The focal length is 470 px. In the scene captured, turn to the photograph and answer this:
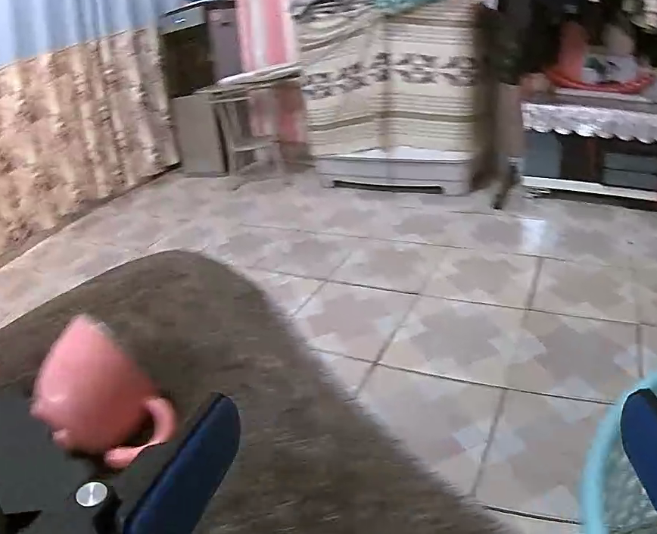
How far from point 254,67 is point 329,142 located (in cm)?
97.5

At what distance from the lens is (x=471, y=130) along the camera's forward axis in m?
1.79

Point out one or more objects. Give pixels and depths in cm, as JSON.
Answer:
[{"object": "grey-brown covered table", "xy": [292, 526], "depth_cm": 20.9}, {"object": "pink cup", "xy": [95, 398], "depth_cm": 24.8}]

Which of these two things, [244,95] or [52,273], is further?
[244,95]

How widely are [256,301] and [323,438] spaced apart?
0.21 m

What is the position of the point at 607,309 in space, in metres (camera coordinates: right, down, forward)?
(0.733, 0.116, 1.081)

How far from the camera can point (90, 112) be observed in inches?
92.33

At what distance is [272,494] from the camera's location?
0.742 ft

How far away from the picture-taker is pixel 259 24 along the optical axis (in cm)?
248.6

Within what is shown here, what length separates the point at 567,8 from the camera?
4.192 ft

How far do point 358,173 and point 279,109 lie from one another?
0.73m

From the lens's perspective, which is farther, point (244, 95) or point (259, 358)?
point (244, 95)

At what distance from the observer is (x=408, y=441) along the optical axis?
850 millimetres

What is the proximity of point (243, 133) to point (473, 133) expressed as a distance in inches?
53.63

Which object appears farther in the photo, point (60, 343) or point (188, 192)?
point (188, 192)

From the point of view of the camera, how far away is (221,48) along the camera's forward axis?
2460mm

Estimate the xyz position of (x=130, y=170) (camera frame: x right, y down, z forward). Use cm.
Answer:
(-124.5, -58.0, 267.7)

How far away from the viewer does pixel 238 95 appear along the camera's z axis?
2435mm
